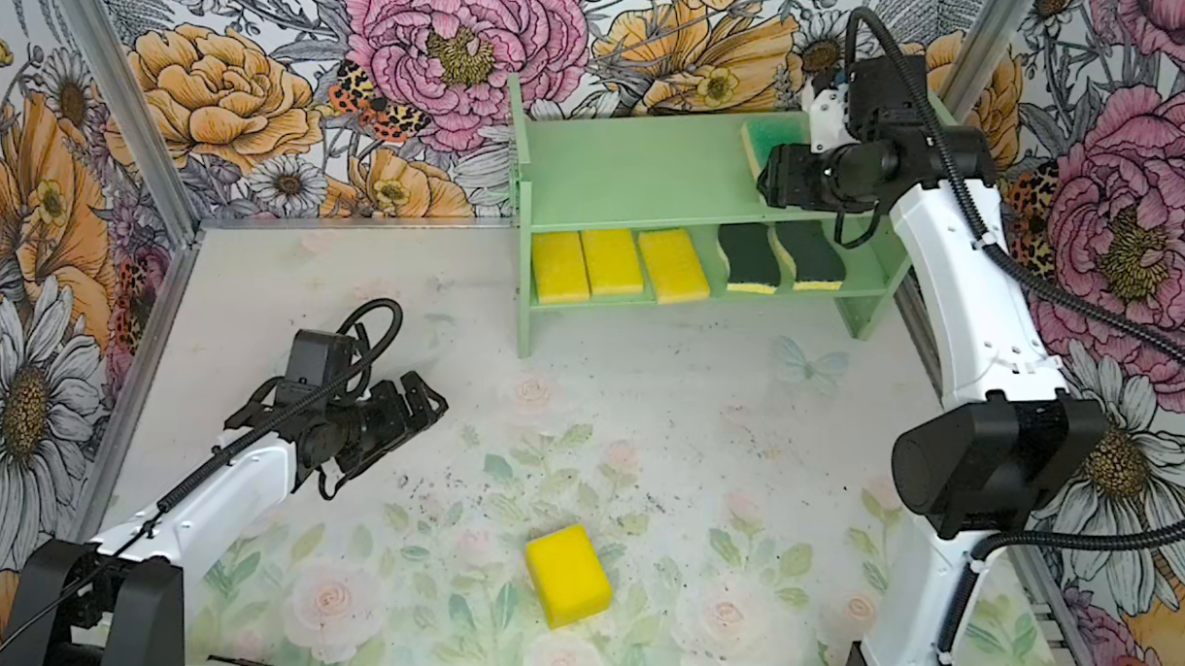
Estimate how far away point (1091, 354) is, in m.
0.858
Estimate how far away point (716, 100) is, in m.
1.119
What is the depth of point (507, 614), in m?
0.838
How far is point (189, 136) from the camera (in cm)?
115.8
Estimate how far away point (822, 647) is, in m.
0.818
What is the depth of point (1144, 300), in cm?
78.4
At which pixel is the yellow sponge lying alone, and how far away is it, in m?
(572, 583), 0.823 m
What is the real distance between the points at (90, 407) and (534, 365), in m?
0.611
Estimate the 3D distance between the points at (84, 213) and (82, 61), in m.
0.204
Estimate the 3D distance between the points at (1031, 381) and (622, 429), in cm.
54.5
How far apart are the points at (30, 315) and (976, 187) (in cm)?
99.3
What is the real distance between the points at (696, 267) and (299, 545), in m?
0.616
